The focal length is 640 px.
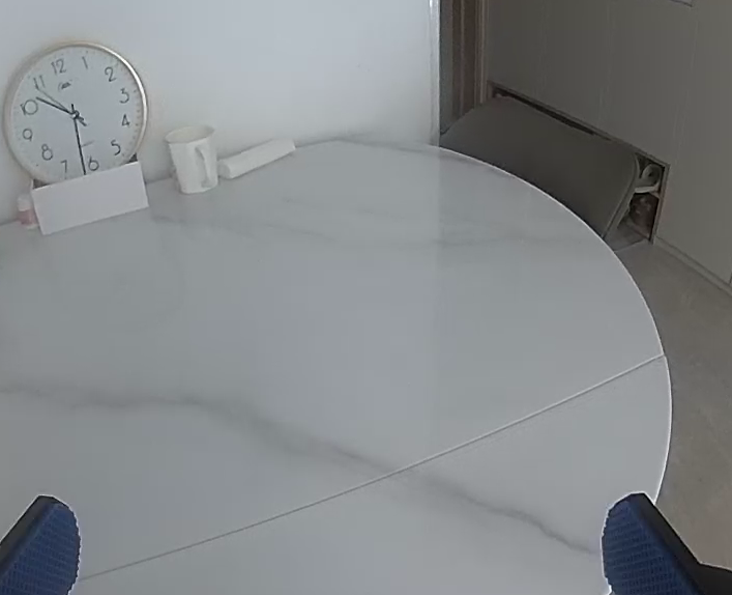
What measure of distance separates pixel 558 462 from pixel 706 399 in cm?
131.8

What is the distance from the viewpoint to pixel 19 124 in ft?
3.064

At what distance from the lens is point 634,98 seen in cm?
221.0

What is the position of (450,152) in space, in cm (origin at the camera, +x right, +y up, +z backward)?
(15.9, 26.9, -116.1)

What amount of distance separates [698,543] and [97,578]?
50.77 inches

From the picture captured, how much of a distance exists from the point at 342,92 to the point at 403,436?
817 millimetres

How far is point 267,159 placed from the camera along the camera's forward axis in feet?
3.733

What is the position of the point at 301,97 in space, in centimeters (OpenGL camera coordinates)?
(-12.0, 38.2, -117.7)

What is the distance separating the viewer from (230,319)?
29.81 inches

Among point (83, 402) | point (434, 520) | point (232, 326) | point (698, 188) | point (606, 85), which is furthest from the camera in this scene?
point (606, 85)

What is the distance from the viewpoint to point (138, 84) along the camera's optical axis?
96.5cm

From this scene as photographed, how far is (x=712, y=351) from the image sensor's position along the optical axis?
69.93 inches

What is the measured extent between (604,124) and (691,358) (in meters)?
1.088

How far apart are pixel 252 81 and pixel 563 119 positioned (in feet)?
6.183

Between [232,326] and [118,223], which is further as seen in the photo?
[118,223]

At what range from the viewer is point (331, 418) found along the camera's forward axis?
0.617m

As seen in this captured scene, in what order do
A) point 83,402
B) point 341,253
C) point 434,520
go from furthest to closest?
point 341,253 → point 83,402 → point 434,520

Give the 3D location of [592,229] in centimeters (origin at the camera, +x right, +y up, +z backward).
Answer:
(34.2, 10.4, -91.8)

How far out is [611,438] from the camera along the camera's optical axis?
1.897 ft

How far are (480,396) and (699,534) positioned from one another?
1.002 metres

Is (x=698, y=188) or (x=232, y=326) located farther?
(x=698, y=188)

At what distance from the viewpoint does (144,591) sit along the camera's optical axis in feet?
1.496

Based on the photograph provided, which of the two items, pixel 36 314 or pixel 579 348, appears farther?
pixel 36 314
